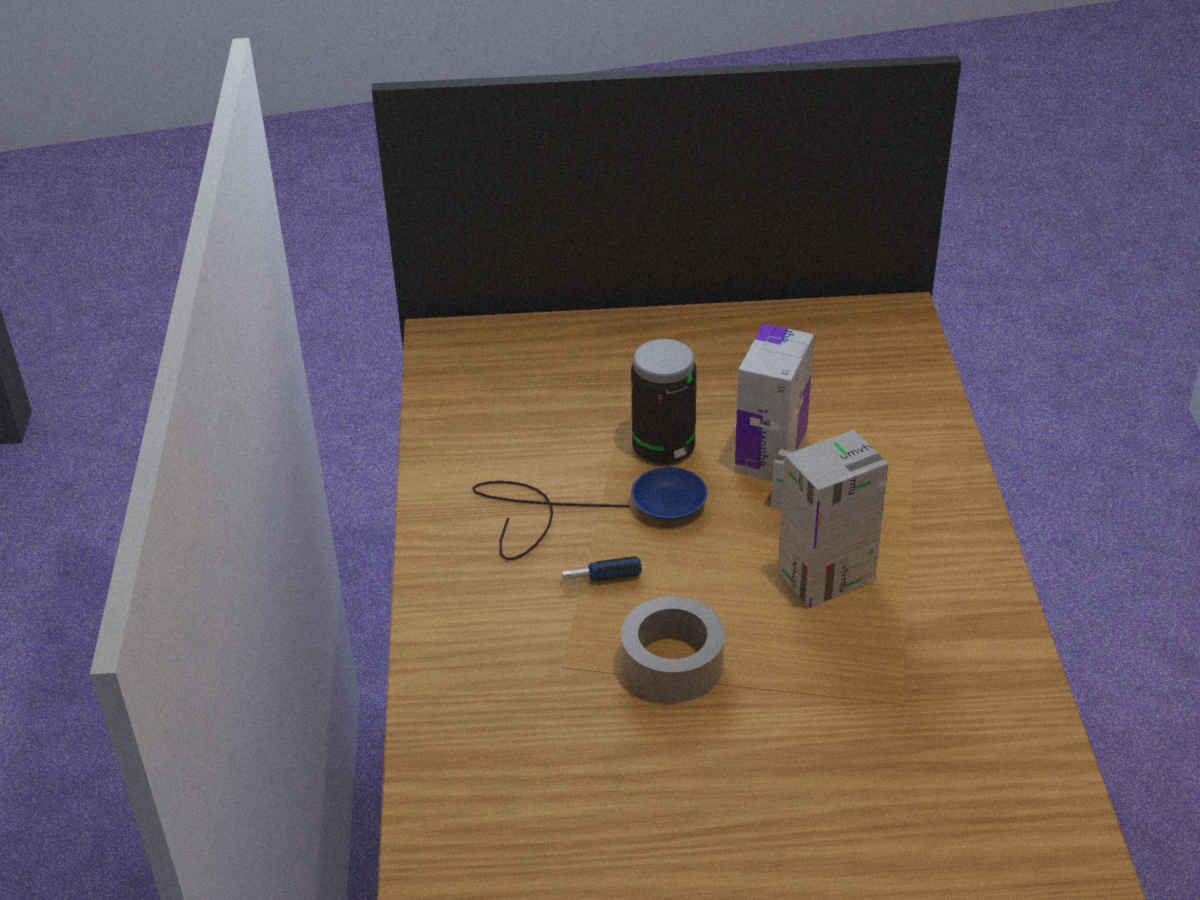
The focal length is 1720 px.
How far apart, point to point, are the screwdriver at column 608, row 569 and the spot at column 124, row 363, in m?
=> 1.99m
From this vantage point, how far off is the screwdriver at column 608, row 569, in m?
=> 2.00m
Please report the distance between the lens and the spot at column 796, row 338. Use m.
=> 2.09m
